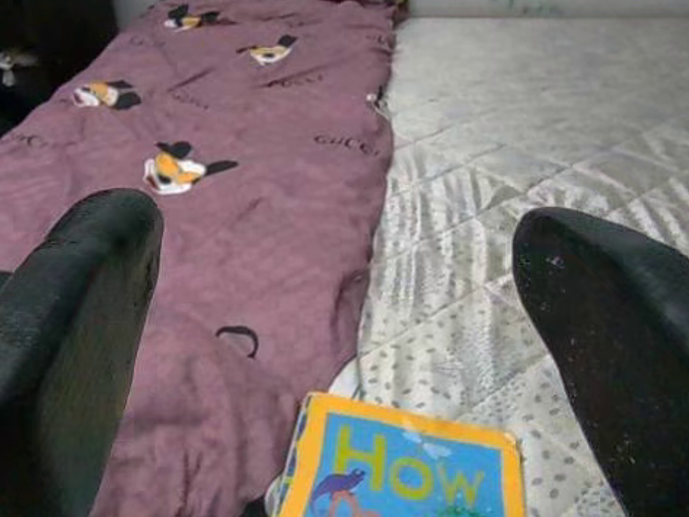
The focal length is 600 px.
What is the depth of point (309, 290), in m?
0.571
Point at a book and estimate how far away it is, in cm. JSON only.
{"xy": [405, 485], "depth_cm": 42.2}
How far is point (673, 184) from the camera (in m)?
0.756
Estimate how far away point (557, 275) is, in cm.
8.8
